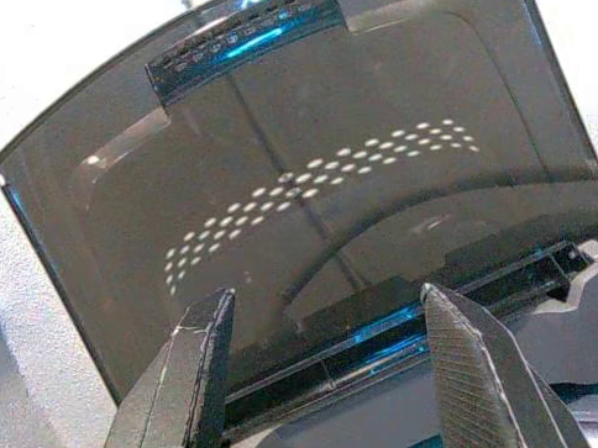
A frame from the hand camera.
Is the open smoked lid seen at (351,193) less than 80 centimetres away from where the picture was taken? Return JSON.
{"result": true}

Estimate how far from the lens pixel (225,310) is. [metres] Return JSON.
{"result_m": 0.096}

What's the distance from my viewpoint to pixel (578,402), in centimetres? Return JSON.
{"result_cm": 40.7}

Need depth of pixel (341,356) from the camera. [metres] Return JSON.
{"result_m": 0.397}

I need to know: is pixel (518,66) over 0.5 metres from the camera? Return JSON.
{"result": false}

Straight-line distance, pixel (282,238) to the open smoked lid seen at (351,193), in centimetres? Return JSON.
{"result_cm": 6.3}

